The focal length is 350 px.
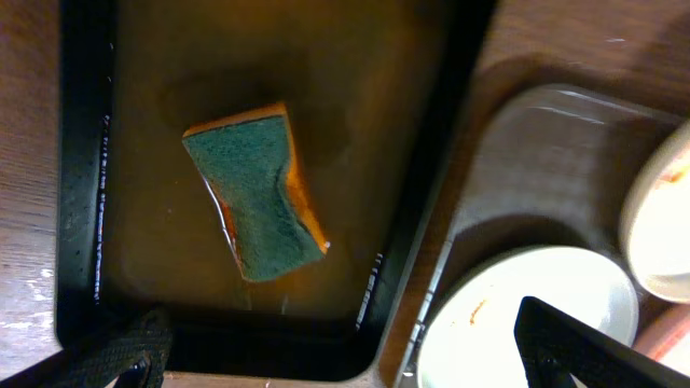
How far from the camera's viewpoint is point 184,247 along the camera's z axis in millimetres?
226

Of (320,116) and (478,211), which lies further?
(478,211)

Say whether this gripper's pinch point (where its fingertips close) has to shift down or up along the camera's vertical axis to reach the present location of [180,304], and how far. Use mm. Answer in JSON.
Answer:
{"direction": "down", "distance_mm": 41}

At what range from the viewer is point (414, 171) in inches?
8.85

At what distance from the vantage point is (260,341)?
0.834 ft

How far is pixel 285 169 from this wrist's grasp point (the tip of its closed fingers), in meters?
0.11

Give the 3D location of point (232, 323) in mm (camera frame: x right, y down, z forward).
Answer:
(-82, 93, 251)

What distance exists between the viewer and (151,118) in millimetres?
198

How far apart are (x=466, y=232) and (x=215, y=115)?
0.19 metres

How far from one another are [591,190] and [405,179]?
15.1 centimetres

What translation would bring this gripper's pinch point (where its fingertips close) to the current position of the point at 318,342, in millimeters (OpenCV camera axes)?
(-20, 78, 171)

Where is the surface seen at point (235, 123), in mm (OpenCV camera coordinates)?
(-57, -37, 180)

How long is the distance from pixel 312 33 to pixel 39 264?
219 millimetres

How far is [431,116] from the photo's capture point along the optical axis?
0.21m

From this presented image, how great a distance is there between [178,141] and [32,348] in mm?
178

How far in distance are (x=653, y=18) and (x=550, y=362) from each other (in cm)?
26.7

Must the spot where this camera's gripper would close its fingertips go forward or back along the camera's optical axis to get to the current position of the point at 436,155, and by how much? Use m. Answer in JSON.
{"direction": "forward", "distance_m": 0.110}

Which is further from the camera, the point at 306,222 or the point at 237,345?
the point at 237,345

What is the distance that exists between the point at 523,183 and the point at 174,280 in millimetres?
253

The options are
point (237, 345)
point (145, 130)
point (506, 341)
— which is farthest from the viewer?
point (506, 341)

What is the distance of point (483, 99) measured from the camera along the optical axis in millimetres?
227

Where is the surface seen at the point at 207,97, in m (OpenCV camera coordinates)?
(-0.079, -0.056, 0.199)

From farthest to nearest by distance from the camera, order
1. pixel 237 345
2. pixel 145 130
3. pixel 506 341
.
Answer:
pixel 506 341, pixel 237 345, pixel 145 130

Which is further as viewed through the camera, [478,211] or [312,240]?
[478,211]

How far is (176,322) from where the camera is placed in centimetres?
24.2

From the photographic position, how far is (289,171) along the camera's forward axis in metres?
0.19

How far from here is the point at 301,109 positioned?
0.21 m
